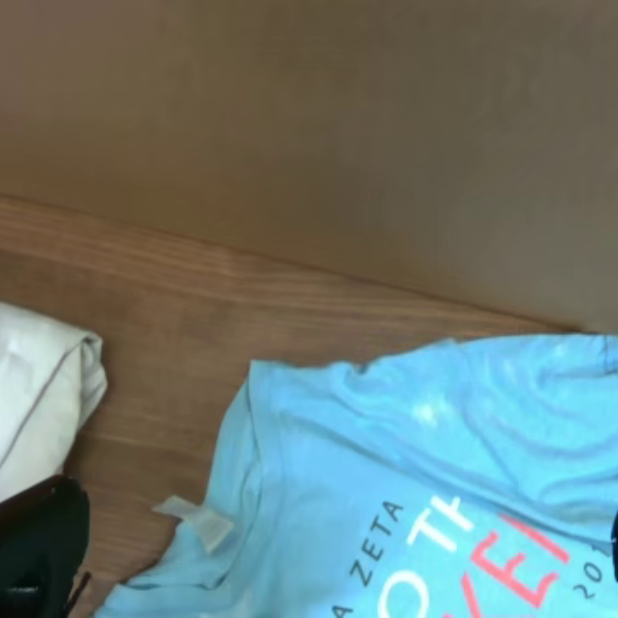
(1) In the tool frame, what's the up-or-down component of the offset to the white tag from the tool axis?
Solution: 0.220 m down
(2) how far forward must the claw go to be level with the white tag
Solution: 0.200 m
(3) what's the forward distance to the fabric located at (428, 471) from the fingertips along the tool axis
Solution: 0.244 m
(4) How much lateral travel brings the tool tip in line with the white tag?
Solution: 0.097 m to the left
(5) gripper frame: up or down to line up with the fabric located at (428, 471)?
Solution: down
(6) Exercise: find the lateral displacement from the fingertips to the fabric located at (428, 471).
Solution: 0.053 m to the right
